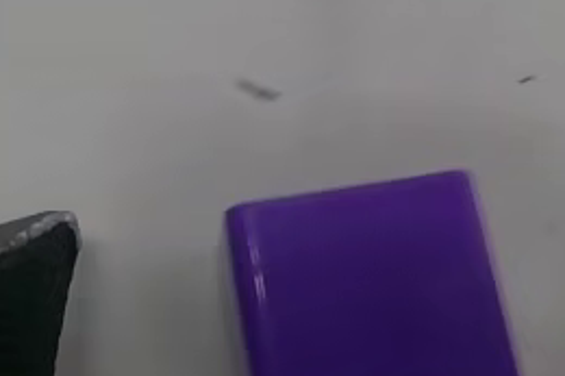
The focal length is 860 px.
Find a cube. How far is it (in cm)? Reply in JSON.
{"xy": [372, 318], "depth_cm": 9.1}
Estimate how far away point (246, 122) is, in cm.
12.4
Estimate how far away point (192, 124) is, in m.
0.12
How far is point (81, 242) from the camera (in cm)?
11.4
